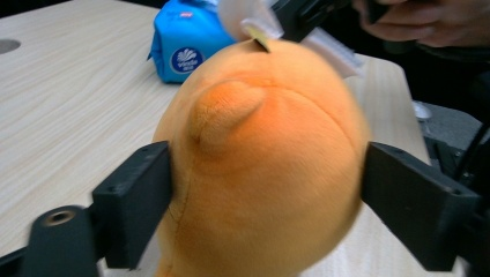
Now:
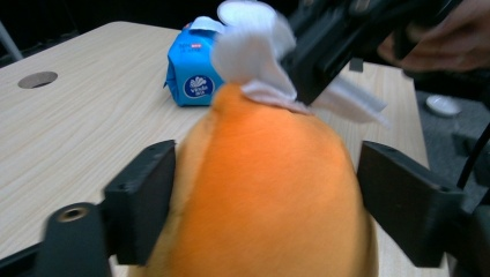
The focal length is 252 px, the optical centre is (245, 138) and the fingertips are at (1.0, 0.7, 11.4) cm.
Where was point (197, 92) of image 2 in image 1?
[184, 67]
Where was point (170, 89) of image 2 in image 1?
[155, 62]
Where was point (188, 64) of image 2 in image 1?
[177, 34]
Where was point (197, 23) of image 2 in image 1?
out of view
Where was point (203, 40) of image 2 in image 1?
[194, 10]
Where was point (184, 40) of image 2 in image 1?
[173, 8]
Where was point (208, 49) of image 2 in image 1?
[199, 18]
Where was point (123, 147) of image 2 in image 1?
[97, 122]
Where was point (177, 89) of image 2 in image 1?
[163, 62]
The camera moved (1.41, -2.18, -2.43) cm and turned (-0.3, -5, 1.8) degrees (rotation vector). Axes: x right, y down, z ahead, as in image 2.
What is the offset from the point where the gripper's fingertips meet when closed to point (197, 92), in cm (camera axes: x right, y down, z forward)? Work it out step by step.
In image 1: (184, 67)
Lens distortion: small
With the camera's turn undone = (184, 67) rotated by (0.3, 5, -1.8) degrees = (205, 68)
Disparity in y = 68 − 92 = -24 px
Pixels from centre = 68 − 138 = -70 px
Depth = (focal length × move down − pixels from centre × move ahead) / disparity = (252 × (-2.18) − (-70) × (-2.43)) / (-24) = (-549.36 − 170.1) / (-24) = -719.46 / (-24) = 30.0 cm
Right of the camera = (x − centre x) × depth / focal length = (197 − 245) × 30.0 / 252 = -5.7 cm
Down from the camera = (y − centre y) × depth / focal length = (92 − 138) × 30.0 / 252 = -5.5 cm
From the fingertips = (right, down, depth) − fingertips = (-5.7, -5.5, 30.0) − (1.0, 0.7, 11.4) = (-6.7, -6.2, 18.6) cm
Between the fingers? no
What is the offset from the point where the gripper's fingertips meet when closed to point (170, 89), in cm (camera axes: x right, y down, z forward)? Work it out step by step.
In image 1: (155, 62)
Lens distortion: small
With the camera's turn undone = (155, 62) rotated by (0.3, 5, -1.8) degrees = (177, 65)
Disparity in y = 65 − 89 = -24 px
Pixels from centre = 65 − 138 = -73 px
Depth = (focal length × move down − pixels from centre × move ahead) / disparity = (252 × (-2.18) − (-73) × (-2.43)) / (-24) = (-549.36 − 177.39) / (-24) = -726.75 / (-24) = 30.3 cm
Right of the camera = (x − centre x) × depth / focal length = (170 − 245) × 30.3 / 252 = -9.0 cm
Down from the camera = (y − centre y) × depth / focal length = (89 − 138) × 30.3 / 252 = -5.9 cm
From the fingertips = (right, down, depth) − fingertips = (-9.0, -5.9, 30.3) − (1.0, 0.7, 11.4) = (-10.0, -6.6, 18.9) cm
Between the fingers? no
